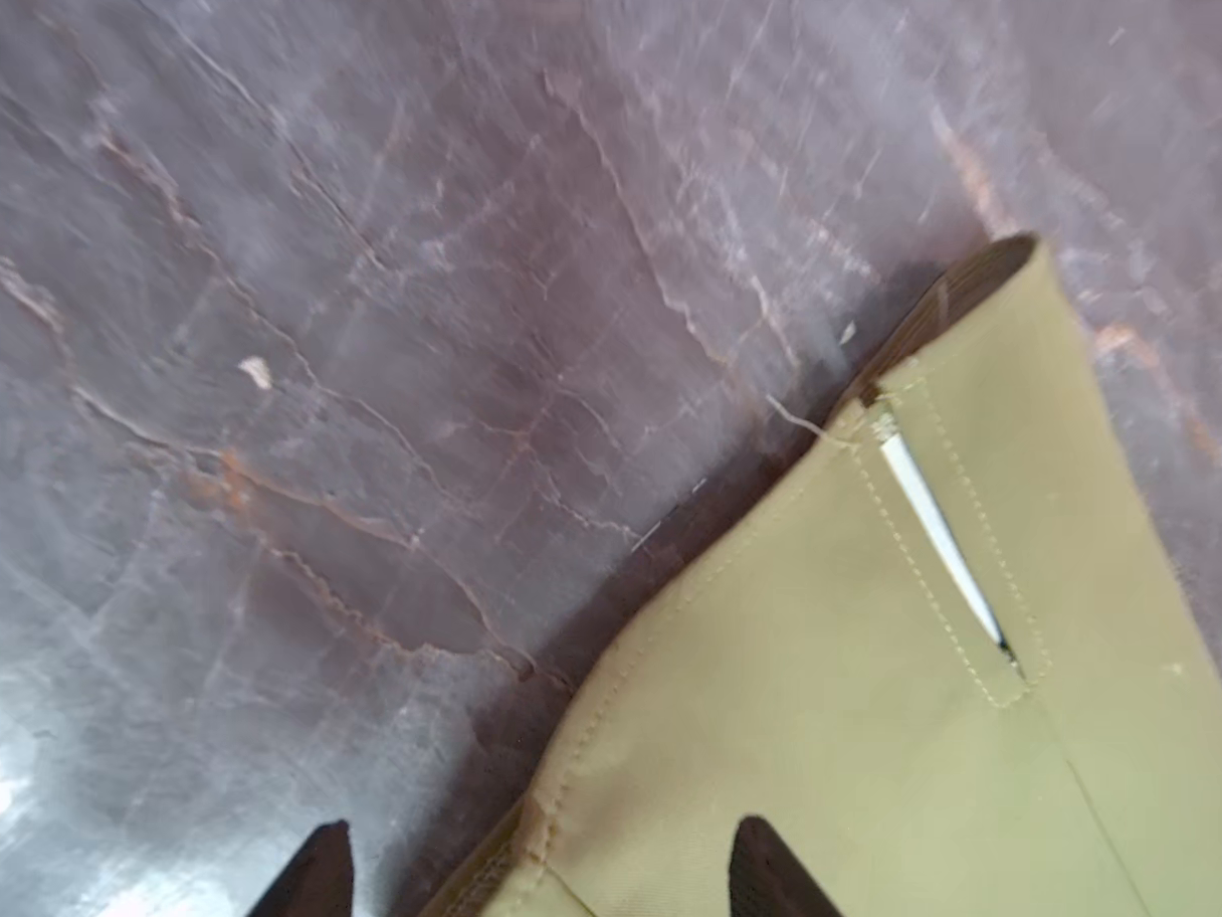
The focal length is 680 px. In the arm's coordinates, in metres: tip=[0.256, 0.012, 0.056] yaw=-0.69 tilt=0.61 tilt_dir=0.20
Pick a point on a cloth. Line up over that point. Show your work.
Cloth: at (1033, 817)
Going straight down, the gripper lands at: (448, 734)
Error right in the picture ≈ 0.164 m
Error up in the picture ≈ -0.042 m
Picture right, in the arm's axes = (cos(yaw), sin(yaw)) = (cos(-0.69), sin(-0.69)) = (0.771, -0.637)
Picture up, in the arm's axes = (-sin(yaw), cos(yaw)) = (0.637, 0.771)
Move = error right * picture right + error up * picture up = 0.164 * (0.771, -0.637) + (-0.042) * (0.637, 0.771) = (0.100, -0.137) m
Target = tip + move = (0.256, 0.012) + (0.100, -0.137) = (0.356, -0.125) m
Distance to move = sqrt(0.100^2 + (-0.137)^2) = 0.170 m
Already lined up (within 0.02 m)? 0.170 >= 0.02, so no
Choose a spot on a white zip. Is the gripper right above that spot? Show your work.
White zip: at (885, 428)
Going straight down, the gripper lands at: (448, 734)
Error right in the picture ≈ 0.101 m
Error up in the picture ≈ 0.059 m
Picture right, in the arm's axes = (cos(yaw), sin(yaw)) = (cos(-0.69), sin(-0.69)) = (0.771, -0.637)
Picture up, in the arm's axes = (-sin(yaw), cos(yaw)) = (0.637, 0.771)
Move = error right * picture right + error up * picture up = 0.101 * (0.771, -0.637) + 0.059 * (0.637, 0.771) = (0.115, -0.019) m
Target = tip + move = (0.256, 0.012) + (0.115, -0.019) = (0.371, -0.007) m
Distance to move = sqrt(0.115^2 + (-0.019)^2) = 0.117 m
Lined up (within 0.02 m)? 0.117 >= 0.02, so no
